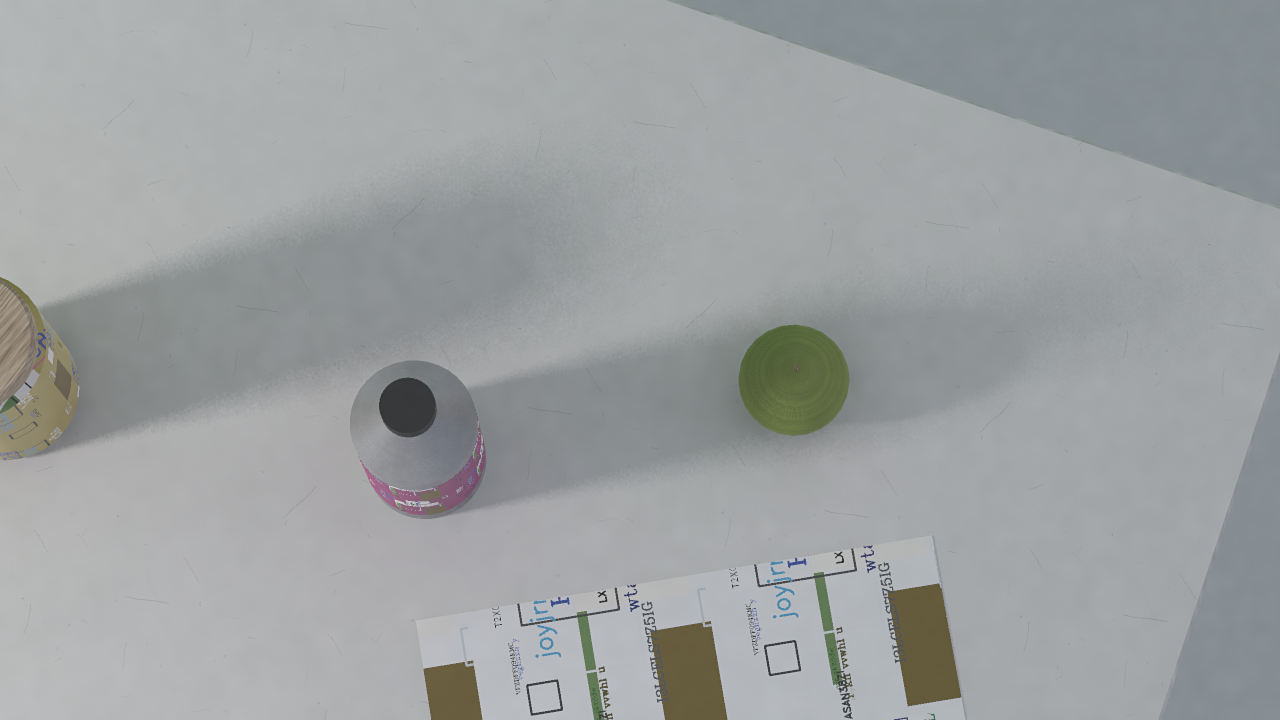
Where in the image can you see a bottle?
[418, 439]

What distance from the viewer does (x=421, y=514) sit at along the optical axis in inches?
89.45

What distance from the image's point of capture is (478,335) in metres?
2.310

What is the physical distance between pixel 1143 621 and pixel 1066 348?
163 mm

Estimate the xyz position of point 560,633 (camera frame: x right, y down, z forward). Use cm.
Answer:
(-4.5, 15.5, 227.5)

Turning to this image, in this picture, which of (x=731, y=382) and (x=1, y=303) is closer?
(x=1, y=303)

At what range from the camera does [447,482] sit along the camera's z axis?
7.198 ft

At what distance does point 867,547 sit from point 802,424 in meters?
0.085

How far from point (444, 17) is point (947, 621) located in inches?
18.01

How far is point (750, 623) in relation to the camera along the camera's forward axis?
2276 millimetres

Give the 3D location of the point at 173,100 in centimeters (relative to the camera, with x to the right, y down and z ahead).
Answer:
(-27.1, -15.1, 233.8)

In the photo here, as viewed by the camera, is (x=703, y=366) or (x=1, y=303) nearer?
(x=1, y=303)

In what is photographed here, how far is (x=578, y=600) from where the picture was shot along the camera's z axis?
2.279 m

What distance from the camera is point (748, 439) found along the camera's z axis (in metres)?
2.297

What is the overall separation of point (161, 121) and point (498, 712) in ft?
1.303

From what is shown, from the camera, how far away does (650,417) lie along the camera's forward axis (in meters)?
2.300

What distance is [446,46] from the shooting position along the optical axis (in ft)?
7.687

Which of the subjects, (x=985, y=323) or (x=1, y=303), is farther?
(x=985, y=323)
